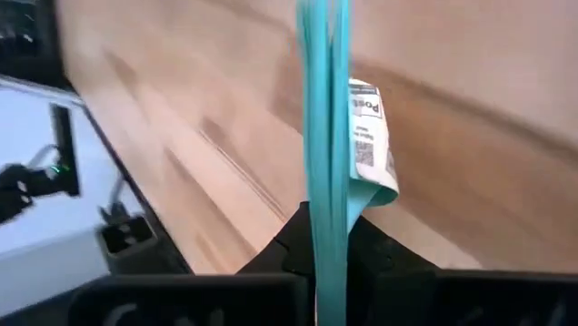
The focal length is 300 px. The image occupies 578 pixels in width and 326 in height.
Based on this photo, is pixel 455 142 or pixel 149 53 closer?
pixel 455 142

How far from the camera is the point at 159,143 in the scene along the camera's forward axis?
275mm

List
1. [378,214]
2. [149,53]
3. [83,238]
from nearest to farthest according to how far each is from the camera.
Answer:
[378,214] → [149,53] → [83,238]

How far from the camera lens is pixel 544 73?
7.4 cm

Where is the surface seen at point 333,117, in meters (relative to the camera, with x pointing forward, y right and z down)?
(0.072, 0.011, -0.011)

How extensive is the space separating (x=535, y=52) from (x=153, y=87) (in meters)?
0.264

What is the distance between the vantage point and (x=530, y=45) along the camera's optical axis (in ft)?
0.246

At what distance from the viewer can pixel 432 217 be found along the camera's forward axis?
0.102 metres

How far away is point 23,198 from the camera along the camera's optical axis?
60.9 centimetres

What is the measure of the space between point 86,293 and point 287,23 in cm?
12.9

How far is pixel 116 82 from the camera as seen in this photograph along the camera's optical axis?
33.5 centimetres

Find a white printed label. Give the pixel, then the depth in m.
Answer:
(372, 136), 0.083 m

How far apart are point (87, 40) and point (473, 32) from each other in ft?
1.497

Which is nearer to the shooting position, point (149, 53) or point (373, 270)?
point (373, 270)

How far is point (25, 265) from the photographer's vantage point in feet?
7.694

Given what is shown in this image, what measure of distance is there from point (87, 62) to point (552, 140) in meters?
0.500

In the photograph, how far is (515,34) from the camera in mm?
77

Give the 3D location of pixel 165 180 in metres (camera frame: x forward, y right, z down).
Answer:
(0.282, -0.116, 0.017)
